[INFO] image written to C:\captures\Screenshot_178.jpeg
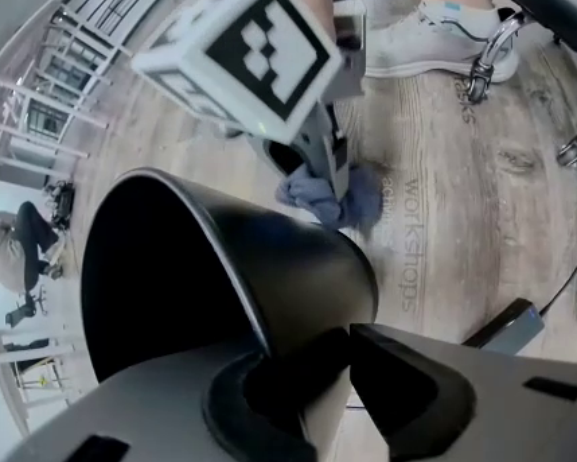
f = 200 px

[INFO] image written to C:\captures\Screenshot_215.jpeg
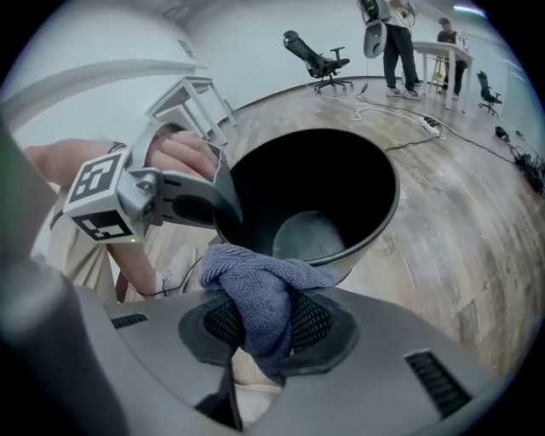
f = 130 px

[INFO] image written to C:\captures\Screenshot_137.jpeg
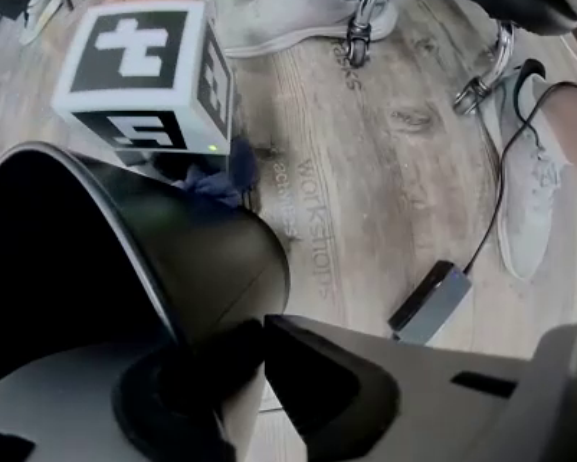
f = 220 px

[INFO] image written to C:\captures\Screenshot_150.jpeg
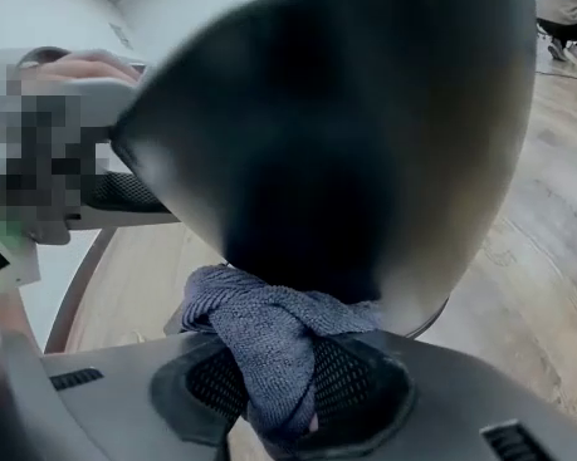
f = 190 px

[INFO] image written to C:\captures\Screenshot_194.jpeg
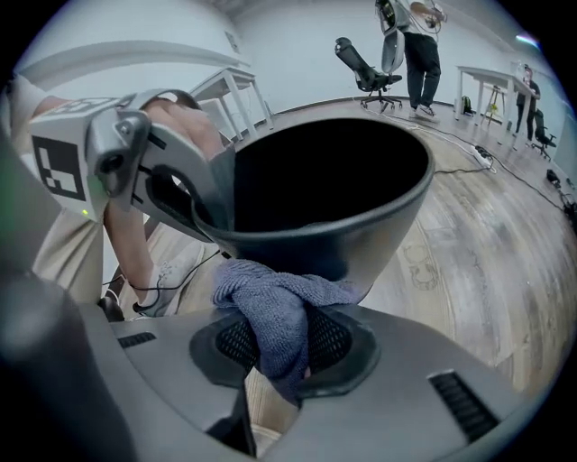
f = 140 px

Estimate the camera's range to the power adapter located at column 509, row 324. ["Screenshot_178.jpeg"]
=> 15 cm.
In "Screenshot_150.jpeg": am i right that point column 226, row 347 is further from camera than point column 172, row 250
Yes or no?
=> No.
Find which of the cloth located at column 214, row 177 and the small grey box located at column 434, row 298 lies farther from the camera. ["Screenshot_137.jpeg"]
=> The small grey box.
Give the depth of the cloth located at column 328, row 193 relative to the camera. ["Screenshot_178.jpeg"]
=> 17 cm.
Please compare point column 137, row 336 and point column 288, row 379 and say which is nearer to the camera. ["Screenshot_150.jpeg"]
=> Point column 288, row 379.
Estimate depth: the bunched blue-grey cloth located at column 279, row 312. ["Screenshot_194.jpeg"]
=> 7 cm.
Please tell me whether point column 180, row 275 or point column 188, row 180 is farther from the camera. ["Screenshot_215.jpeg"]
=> Point column 180, row 275.
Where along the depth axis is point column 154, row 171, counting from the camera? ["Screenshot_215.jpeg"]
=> 9 cm.
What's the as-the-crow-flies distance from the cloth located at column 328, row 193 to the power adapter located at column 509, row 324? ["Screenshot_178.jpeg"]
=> 28 cm.
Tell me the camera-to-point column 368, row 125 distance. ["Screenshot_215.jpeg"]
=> 57 cm.
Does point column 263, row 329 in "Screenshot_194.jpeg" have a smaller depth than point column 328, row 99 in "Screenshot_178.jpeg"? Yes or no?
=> Yes.
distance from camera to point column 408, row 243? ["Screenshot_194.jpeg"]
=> 25 cm.
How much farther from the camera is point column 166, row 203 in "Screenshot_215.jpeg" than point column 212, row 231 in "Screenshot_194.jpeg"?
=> 4 cm.
